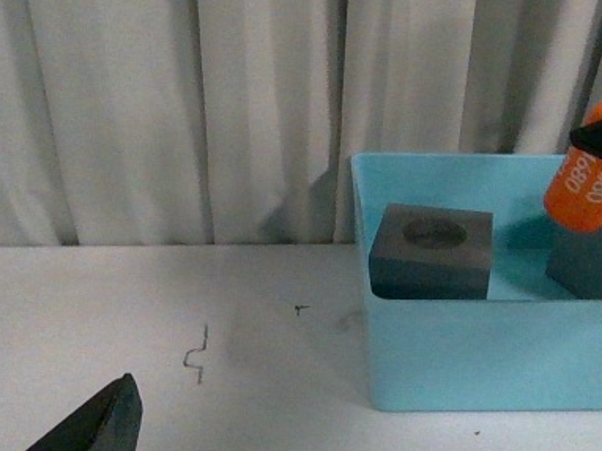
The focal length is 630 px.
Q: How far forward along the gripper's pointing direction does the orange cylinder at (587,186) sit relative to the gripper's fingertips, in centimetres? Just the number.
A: 29.8
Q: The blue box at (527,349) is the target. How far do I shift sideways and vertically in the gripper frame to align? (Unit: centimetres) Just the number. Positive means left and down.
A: [-12.1, 18.8]
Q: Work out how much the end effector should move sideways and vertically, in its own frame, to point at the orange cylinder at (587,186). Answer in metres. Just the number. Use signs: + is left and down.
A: [-0.162, 0.099]
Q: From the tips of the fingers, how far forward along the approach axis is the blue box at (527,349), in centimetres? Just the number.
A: 24.2
